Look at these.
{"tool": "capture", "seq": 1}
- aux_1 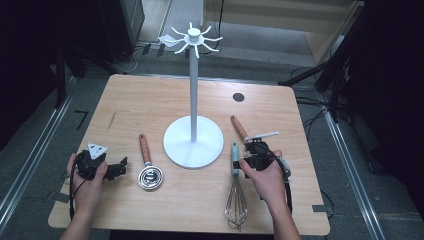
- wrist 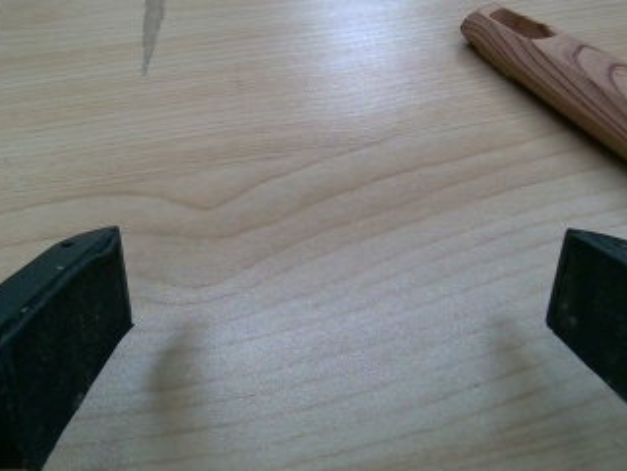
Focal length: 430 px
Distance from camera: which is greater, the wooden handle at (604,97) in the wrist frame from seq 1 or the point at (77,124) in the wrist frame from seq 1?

point at (77,124) in the wrist frame from seq 1

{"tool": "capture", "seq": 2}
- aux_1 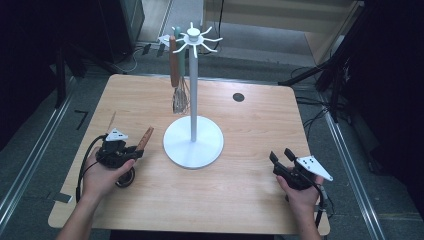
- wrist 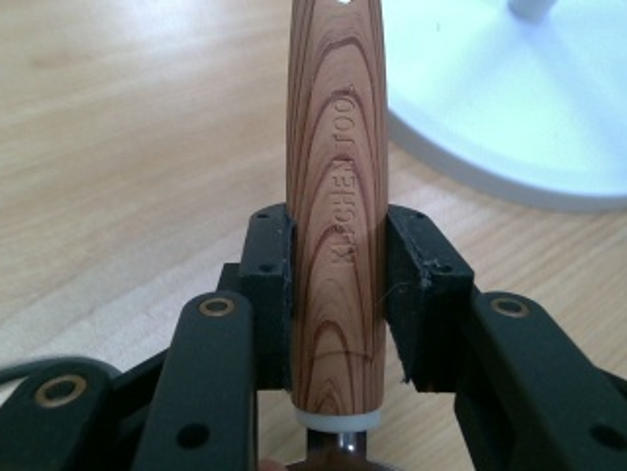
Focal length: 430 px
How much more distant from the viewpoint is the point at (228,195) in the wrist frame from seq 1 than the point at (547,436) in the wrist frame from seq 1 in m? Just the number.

0.04

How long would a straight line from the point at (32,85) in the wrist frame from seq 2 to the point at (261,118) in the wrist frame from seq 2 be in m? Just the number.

0.09

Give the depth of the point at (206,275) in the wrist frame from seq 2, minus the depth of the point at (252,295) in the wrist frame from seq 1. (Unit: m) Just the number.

0.03

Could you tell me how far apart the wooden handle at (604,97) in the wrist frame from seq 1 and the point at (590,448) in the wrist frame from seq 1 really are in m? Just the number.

0.09

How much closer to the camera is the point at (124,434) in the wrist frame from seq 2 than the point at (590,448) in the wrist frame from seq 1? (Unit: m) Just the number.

0.03

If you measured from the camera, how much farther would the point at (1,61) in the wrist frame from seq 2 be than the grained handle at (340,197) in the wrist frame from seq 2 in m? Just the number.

0.06

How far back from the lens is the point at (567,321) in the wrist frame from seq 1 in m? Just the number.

0.08

